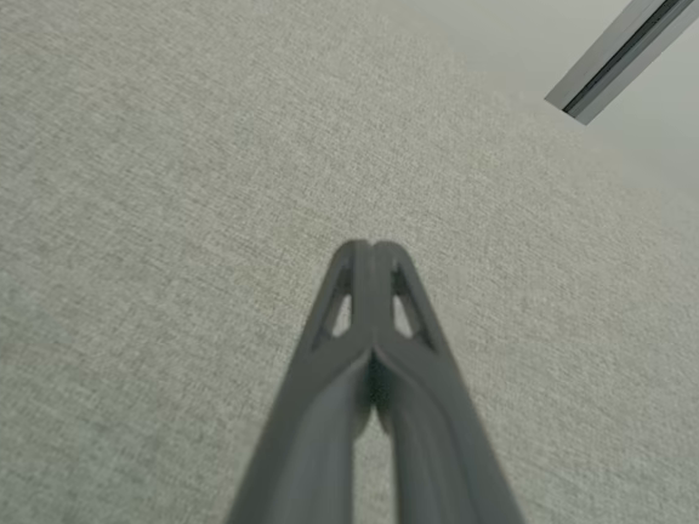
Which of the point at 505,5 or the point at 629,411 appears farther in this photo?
the point at 505,5

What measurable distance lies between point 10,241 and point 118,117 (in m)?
0.062

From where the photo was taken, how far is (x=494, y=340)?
0.223m

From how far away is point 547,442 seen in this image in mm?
207

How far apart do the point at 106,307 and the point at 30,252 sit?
0.99 inches

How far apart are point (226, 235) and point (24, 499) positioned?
0.090 meters

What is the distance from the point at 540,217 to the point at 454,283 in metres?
0.086

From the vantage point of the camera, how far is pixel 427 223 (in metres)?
0.245

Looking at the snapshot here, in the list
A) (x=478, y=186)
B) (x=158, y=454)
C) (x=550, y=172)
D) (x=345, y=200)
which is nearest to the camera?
(x=158, y=454)

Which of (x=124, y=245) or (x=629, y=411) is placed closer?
(x=124, y=245)

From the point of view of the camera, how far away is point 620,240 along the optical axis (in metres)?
0.315

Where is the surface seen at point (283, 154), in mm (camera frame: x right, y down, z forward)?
(-25, -43, 230)

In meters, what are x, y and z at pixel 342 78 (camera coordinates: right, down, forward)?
(-0.003, -0.091, 0.286)

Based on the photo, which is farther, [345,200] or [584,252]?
[584,252]

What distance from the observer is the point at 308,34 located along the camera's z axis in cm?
30.1

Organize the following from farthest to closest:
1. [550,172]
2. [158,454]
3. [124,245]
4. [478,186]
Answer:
[550,172] → [478,186] → [124,245] → [158,454]

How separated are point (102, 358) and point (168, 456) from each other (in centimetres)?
3.0

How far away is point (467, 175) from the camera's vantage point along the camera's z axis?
0.929ft

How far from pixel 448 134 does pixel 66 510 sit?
23.1cm

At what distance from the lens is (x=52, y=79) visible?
0.669 ft

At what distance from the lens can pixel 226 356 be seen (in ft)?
0.565

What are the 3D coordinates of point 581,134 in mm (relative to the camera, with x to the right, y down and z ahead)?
(164, -91, 403)

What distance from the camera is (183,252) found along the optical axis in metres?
0.185
